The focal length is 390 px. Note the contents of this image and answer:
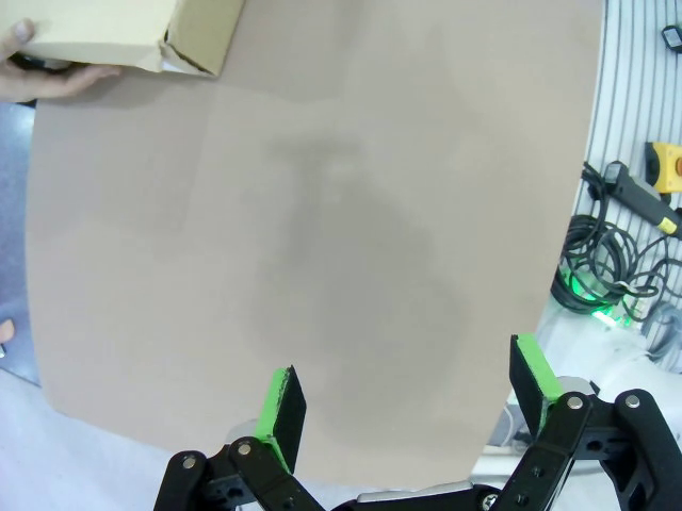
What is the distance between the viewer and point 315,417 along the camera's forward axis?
16.33 inches

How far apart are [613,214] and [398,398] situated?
1.399ft

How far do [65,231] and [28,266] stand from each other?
8.3 centimetres

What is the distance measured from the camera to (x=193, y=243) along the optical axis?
356 mm

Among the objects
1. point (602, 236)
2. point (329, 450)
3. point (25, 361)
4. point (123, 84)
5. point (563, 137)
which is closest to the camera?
point (123, 84)

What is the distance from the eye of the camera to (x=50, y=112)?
1.016ft

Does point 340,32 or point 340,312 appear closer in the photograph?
point 340,32

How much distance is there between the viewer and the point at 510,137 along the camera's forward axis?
342 mm

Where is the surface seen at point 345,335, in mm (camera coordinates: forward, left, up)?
(388, -2, -75)

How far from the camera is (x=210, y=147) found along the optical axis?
33.2 cm

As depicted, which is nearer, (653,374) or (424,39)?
(424,39)

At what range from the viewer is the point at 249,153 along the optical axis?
0.336 metres

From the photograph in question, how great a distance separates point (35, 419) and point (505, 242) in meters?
2.299

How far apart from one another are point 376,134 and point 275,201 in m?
0.111

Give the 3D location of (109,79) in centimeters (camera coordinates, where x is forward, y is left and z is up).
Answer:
(30.7, 23.5, 18.3)

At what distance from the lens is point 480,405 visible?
1.387 feet

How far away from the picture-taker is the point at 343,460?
1.428 ft

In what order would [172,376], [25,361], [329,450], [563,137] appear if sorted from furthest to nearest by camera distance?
[25,361] > [329,450] > [172,376] > [563,137]

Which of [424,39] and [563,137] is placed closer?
[424,39]

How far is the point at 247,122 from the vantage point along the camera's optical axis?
0.328 meters

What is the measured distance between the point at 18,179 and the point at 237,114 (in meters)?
1.551

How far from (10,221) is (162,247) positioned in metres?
1.561

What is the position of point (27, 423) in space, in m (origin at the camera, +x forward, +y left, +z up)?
(1.478, 1.756, -0.895)
